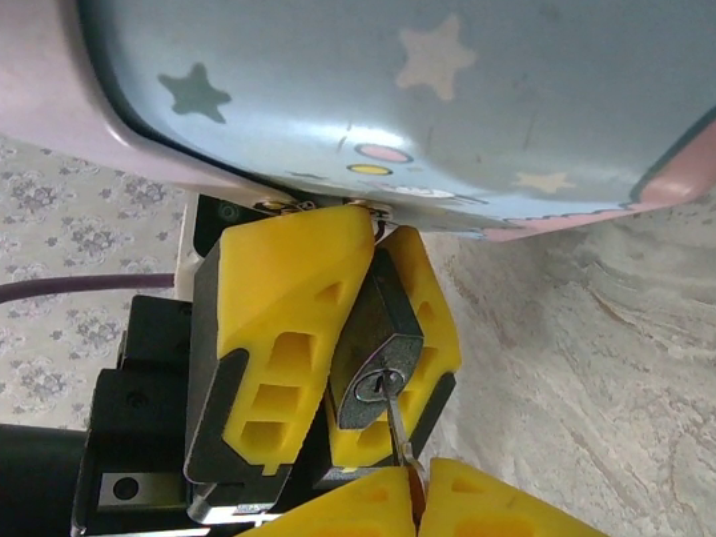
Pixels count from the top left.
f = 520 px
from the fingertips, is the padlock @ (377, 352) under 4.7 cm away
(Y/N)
Y.
